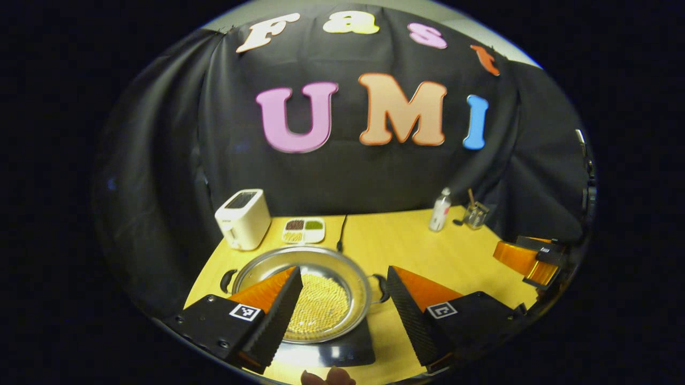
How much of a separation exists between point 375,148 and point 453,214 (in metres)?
0.502

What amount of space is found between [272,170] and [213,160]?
28.5cm

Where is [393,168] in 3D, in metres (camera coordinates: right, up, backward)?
(0.191, 0.120, -0.611)

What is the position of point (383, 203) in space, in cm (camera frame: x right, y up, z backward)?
(16.7, -3.3, -68.3)

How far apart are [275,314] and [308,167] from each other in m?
0.571

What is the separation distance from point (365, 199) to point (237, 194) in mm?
509

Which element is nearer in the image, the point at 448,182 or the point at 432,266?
the point at 432,266

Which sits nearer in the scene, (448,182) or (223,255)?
(223,255)

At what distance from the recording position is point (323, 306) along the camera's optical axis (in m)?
0.284

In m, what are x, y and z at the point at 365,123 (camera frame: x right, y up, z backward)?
(0.077, 0.284, -0.528)

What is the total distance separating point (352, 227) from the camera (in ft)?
2.084

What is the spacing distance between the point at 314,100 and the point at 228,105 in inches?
13.77

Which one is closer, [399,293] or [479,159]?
[399,293]

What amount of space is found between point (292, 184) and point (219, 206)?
0.404 meters

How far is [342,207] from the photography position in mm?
686

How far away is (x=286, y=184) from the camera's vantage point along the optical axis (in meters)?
0.626

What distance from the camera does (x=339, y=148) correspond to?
1.868 ft

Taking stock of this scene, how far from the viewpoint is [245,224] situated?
463 millimetres

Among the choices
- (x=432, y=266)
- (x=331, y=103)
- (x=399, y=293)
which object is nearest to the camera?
(x=399, y=293)

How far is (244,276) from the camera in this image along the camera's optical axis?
0.283 meters

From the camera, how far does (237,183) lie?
0.611m

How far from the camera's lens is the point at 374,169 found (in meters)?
0.610

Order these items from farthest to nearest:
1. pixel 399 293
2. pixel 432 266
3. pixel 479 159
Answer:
pixel 479 159
pixel 432 266
pixel 399 293
